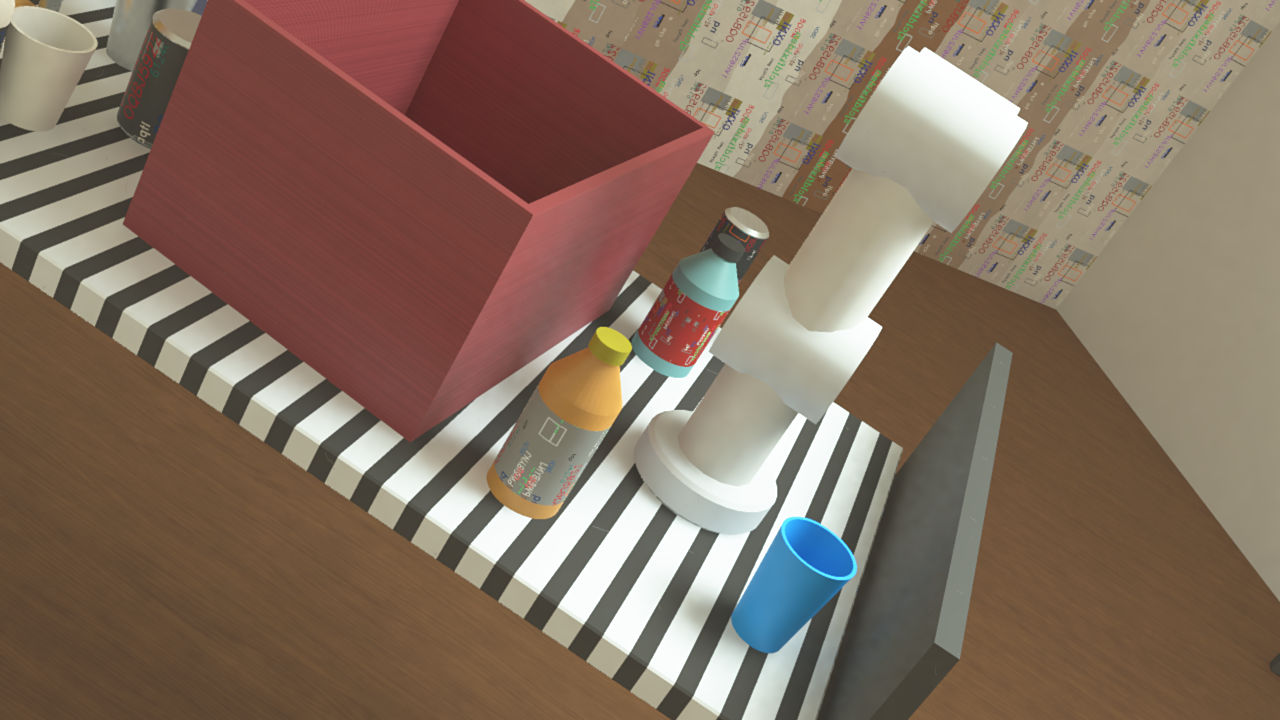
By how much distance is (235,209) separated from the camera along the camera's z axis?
3.592 ft

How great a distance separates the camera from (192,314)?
42.95 inches

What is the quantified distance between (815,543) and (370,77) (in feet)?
2.015

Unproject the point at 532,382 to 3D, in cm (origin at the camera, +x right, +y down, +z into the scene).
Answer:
(-9.6, 2.0, 126.0)

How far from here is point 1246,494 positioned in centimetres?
415.3

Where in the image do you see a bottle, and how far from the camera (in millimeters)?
(560, 428), 1054 millimeters

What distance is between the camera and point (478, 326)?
3.473 ft

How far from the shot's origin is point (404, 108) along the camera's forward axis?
1.451 m

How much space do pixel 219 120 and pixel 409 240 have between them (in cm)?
18.0

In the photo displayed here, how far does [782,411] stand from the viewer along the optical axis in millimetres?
1178

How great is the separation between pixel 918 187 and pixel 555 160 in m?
0.466

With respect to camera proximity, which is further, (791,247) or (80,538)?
(791,247)

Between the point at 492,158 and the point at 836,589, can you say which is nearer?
the point at 836,589

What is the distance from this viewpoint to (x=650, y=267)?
143.67 inches

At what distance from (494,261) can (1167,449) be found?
389.3cm

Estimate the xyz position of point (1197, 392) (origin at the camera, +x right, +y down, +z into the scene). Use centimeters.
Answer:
(175.3, 10.2, 442.8)

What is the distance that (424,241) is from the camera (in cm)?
104.0

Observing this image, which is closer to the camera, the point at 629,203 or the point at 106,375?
the point at 629,203
